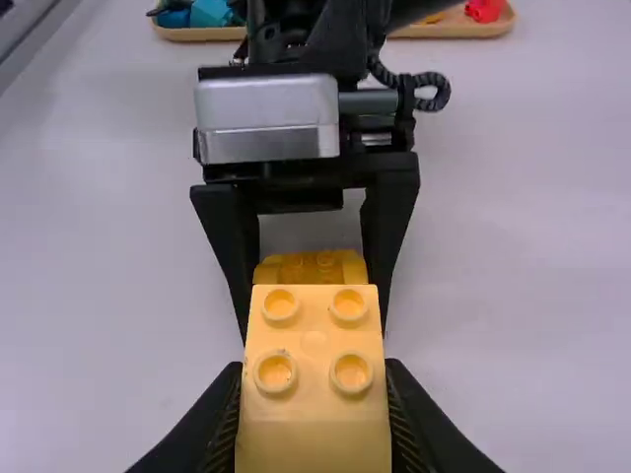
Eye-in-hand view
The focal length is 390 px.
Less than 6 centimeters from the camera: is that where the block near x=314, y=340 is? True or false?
false
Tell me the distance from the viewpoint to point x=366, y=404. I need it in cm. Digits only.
8.2
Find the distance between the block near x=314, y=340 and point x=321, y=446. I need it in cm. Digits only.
2.2
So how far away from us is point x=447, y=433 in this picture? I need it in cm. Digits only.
6.0
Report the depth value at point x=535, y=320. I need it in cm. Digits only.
20.6
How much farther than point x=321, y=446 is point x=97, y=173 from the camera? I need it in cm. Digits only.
20.1
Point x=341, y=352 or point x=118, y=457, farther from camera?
point x=118, y=457
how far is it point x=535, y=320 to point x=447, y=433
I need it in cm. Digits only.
17.5
